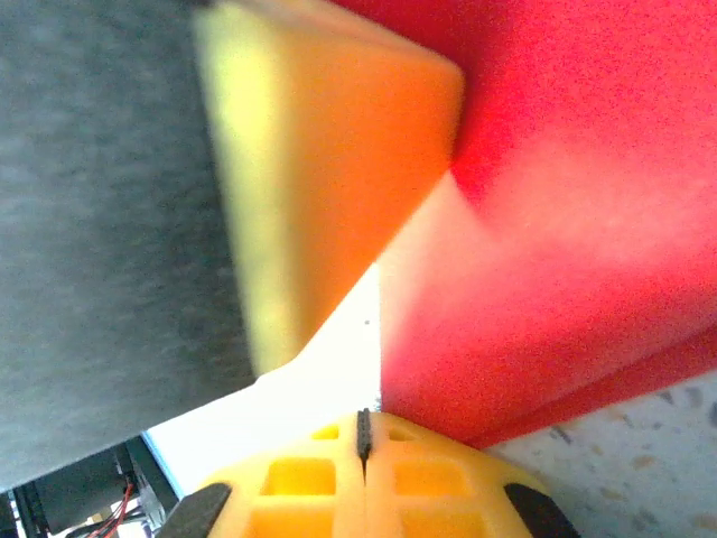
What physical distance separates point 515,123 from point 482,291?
0.95 inches

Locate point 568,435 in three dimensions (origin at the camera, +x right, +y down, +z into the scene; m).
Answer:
(0.029, 0.023, 0.061)

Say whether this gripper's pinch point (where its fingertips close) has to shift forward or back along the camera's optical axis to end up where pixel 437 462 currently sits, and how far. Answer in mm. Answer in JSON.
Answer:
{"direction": "back", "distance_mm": 23}

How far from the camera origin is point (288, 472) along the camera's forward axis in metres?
0.070

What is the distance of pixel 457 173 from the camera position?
64mm

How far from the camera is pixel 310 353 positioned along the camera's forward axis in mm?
108

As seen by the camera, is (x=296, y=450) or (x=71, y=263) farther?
(x=296, y=450)

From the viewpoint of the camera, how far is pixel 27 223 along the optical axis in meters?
0.028

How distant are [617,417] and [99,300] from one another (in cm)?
5.9

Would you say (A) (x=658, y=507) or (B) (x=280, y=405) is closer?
(A) (x=658, y=507)

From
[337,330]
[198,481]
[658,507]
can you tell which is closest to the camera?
[658,507]

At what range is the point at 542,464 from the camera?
2.58 inches

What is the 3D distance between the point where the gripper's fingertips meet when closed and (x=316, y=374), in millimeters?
22

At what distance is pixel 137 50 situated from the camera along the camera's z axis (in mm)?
24

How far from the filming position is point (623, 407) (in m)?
0.054

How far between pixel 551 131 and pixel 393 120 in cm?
2.3

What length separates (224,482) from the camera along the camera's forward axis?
0.206ft

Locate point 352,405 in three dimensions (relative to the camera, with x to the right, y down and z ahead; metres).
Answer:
(-0.002, 0.030, 0.101)

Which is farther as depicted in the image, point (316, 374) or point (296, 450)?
point (316, 374)

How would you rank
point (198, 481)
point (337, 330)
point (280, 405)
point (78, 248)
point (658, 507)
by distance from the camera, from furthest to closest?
point (198, 481), point (280, 405), point (337, 330), point (658, 507), point (78, 248)

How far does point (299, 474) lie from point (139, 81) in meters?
0.063

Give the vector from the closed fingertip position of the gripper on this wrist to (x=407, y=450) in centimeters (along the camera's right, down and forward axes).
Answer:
(0.6, -0.5, -2.1)

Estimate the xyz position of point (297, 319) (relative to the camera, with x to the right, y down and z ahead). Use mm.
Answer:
(-6, 4, 42)

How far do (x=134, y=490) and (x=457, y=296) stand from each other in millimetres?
364

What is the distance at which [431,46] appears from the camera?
0.201ft

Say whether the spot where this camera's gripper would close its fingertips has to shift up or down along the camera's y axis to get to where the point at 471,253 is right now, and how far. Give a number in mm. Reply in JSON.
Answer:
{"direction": "up", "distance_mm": 38}
